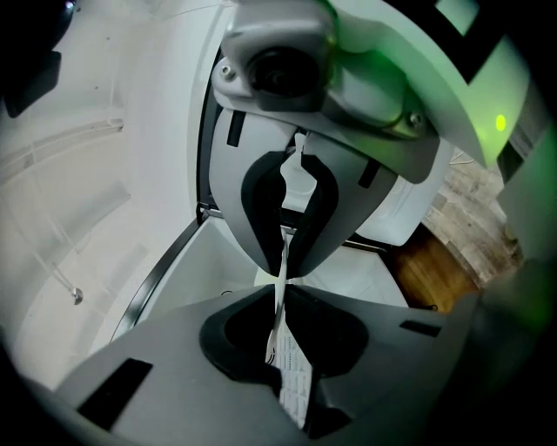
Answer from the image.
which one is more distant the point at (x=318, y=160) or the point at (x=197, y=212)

The point at (x=197, y=212).

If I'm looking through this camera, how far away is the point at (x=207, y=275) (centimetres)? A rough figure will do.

Approximately 25 centimetres.

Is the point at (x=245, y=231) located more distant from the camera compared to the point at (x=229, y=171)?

Yep.

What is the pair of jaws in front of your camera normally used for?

They are normally used for gripping and holding objects.

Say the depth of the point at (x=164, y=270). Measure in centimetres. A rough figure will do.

Approximately 14 centimetres.

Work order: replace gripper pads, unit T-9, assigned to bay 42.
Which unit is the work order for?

The work order is for unit T-9.

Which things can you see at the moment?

I can see grey gripper parts with black pads, white panels with dark edging, a green glow with a small bright light, and a brown wood-like surface.

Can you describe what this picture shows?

A close-up wide-angle view past grey and black gripper parts into a white, box-like space with dark edging, with a patch of brown wood-like surface off to the right.

